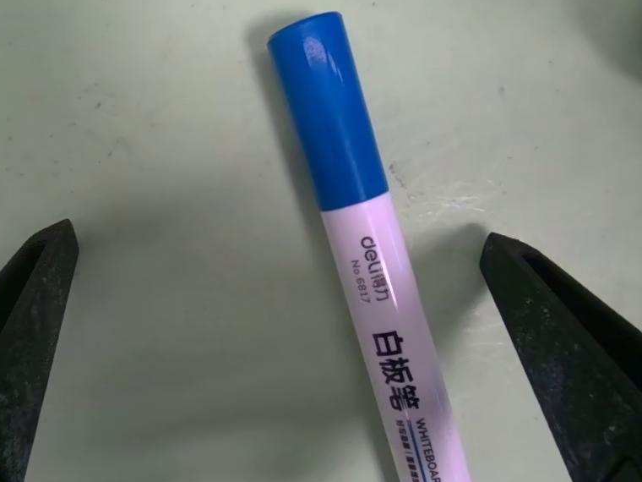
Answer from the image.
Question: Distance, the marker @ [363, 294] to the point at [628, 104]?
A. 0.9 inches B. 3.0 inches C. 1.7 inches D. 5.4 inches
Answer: B

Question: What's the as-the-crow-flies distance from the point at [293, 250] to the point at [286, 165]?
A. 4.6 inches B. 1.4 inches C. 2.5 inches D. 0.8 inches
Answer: D

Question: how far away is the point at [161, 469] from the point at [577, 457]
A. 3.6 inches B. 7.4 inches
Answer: A

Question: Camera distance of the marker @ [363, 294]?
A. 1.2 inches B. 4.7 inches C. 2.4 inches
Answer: B

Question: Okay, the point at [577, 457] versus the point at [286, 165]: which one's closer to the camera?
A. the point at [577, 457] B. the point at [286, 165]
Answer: A

